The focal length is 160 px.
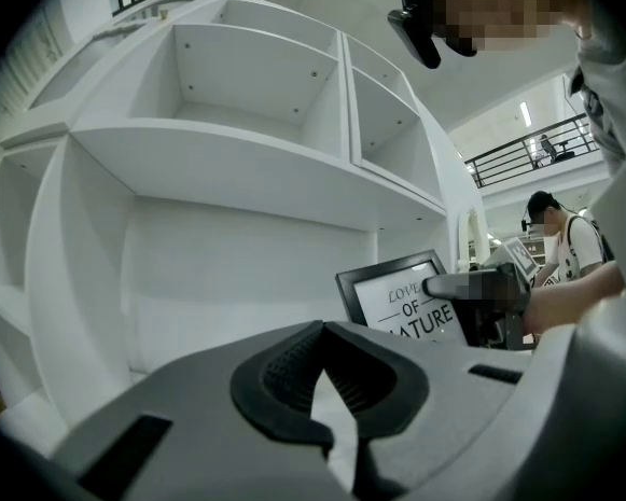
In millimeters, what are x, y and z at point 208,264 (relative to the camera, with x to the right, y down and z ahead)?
(-240, 33, 342)

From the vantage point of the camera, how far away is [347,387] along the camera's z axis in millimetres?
81

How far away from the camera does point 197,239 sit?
1.093 feet

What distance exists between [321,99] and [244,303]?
51.7cm

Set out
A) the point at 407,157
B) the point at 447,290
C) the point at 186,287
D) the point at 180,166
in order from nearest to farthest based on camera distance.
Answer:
the point at 447,290, the point at 180,166, the point at 186,287, the point at 407,157

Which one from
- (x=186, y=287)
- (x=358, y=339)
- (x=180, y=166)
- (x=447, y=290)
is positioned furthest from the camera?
(x=186, y=287)

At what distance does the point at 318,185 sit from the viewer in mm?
242

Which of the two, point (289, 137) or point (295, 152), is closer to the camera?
point (295, 152)

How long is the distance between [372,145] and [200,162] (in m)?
0.539

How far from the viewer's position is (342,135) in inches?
8.12

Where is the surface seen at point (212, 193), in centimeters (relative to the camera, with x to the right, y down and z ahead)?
(-18.6, -10.4, 26.8)

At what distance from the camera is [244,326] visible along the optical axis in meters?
0.366

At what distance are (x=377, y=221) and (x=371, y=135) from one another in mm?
308

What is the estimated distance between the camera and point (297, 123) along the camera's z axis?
410 mm

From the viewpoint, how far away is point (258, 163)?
0.186 m

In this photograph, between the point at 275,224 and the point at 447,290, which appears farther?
the point at 275,224

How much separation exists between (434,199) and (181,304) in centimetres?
61.1

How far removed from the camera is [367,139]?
0.464 metres

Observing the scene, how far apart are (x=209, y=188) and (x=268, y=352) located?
0.283m

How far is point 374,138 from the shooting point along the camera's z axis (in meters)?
0.455

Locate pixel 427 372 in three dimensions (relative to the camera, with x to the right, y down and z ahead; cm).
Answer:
(4.3, 4.7, 4.5)

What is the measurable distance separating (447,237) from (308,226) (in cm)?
35.9
